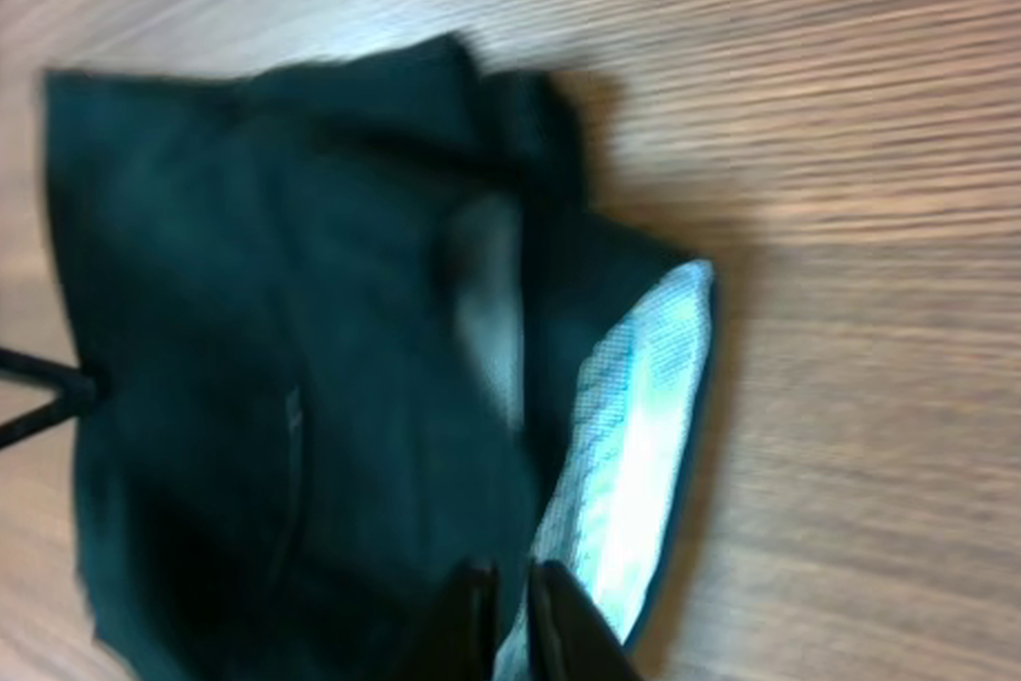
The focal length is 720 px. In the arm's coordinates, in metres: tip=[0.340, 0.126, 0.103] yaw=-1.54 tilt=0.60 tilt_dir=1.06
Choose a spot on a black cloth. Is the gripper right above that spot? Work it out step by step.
Black cloth: at (307, 464)
Going straight down, the gripper lands at: (727, 407)
Offset right in the image ≈ -0.153 m
Offset up in the image ≈ -0.041 m
Image right, in the arm's axes = (cos(yaw), sin(yaw)) = (cos(-1.54), sin(-1.54)) = (0.031, -1.000)
Image up, in the arm's axes = (-sin(yaw), cos(yaw)) = (1.000, 0.031)
Move = offset right × image right + offset up × image up = -0.153 × (0.031, -1.000) + (-0.041) × (1.000, 0.031) = (-0.046, 0.152) m
New position = tip + move = (0.340, 0.126) + (-0.046, 0.152) = (0.294, 0.278) m
Distance to move = √((-0.046)² + 0.152²) = 0.159 m
Lined up (within 0.02 m)? 0.159 ≥ 0.02, so no
